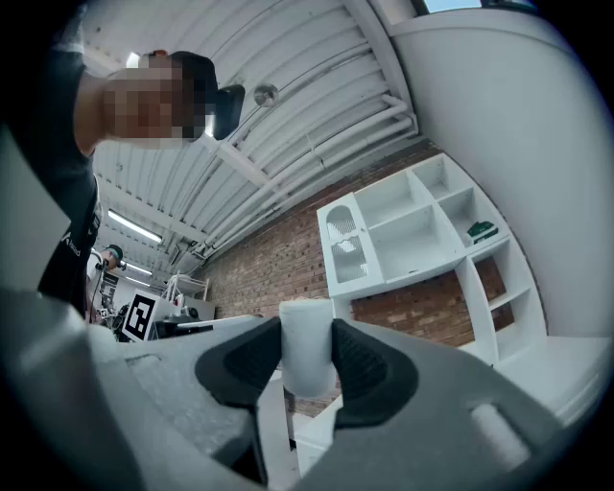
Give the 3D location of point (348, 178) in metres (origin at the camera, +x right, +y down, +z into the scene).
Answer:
(0.475, -0.785, 1.586)

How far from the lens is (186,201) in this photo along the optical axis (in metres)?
2.089

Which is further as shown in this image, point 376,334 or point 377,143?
point 377,143

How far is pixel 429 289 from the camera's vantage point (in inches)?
29.50

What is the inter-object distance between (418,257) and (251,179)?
1.999 meters

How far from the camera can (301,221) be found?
174.3cm

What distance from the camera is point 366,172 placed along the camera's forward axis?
146.9cm

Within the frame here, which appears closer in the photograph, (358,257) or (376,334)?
(376,334)

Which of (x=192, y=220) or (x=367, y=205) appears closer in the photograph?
(x=367, y=205)

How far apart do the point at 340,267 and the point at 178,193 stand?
2.821 m

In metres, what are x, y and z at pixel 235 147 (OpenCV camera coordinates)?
(-0.930, -1.261, 1.538)

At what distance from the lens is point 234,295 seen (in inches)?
75.94

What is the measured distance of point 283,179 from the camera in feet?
5.708

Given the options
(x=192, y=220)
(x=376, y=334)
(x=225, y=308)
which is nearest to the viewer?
(x=376, y=334)

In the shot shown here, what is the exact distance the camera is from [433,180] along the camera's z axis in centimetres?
85.0

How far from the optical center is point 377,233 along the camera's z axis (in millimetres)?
870

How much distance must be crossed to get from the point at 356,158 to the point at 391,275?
50.45 inches

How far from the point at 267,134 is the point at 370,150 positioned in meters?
1.213

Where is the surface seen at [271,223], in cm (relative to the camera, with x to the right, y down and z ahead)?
(-53.9, -32.3, 210.9)

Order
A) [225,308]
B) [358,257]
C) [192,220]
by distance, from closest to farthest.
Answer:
[358,257]
[225,308]
[192,220]

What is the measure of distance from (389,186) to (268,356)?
3.839 ft

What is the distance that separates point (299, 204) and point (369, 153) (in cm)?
105.4

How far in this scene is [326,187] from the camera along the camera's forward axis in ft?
5.715
